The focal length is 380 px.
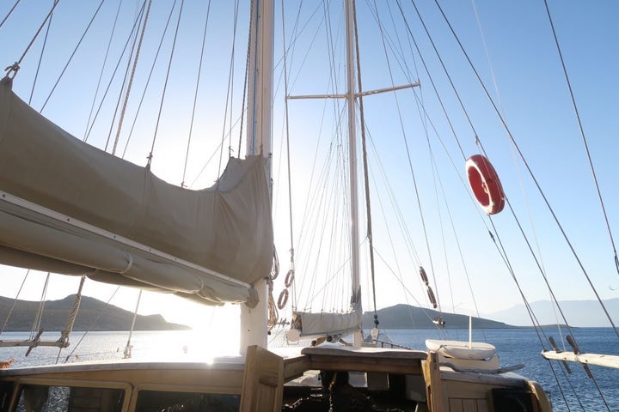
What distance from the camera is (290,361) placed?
3.78 metres

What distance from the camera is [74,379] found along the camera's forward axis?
387 cm

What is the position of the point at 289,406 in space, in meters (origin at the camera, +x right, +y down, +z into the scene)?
(-0.29, 2.83, 5.33)

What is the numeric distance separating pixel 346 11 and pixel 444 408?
16.7 meters

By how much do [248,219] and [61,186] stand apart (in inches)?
82.8

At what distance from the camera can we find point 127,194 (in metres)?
2.88

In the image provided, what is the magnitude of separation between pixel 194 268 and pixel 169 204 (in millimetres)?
684

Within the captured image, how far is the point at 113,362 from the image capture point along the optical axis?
12.8ft

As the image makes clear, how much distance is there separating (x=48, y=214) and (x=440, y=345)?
4.51 metres

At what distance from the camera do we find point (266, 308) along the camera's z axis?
5.29 m

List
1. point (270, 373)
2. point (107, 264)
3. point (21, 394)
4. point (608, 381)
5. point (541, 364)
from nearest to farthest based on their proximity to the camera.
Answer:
point (107, 264) < point (270, 373) < point (21, 394) < point (608, 381) < point (541, 364)

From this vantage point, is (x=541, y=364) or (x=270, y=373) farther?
(x=541, y=364)

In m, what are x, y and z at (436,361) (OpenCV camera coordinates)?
(1.12, 1.38, 3.33)

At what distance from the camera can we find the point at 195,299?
436 cm

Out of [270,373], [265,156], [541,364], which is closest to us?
[270,373]

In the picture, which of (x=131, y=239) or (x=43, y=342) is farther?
(x=43, y=342)

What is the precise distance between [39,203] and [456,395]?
3758 millimetres

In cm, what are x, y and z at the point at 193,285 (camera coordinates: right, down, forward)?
(-106, 72, 343)

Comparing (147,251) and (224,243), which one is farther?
(224,243)

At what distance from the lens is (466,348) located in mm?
4188

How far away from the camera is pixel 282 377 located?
3.52 metres

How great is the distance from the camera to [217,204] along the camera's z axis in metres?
3.95

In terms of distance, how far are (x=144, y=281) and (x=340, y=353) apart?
2.31 m
